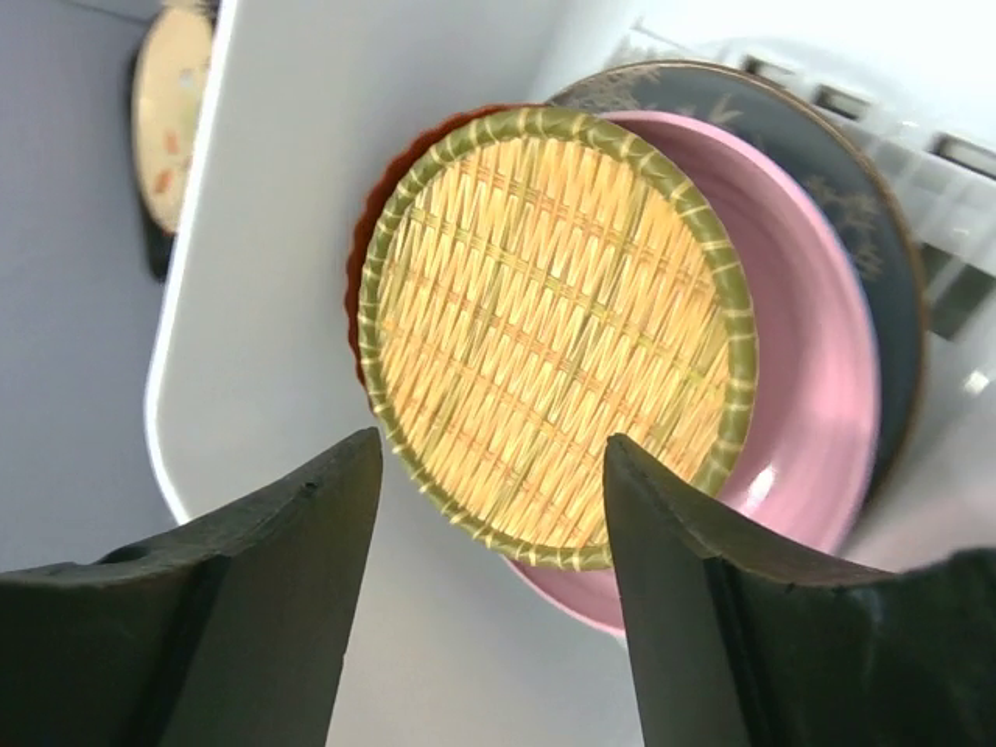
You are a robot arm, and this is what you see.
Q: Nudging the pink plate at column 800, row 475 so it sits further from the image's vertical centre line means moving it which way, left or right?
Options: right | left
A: right
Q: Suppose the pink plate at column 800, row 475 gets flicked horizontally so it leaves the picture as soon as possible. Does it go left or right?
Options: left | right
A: right
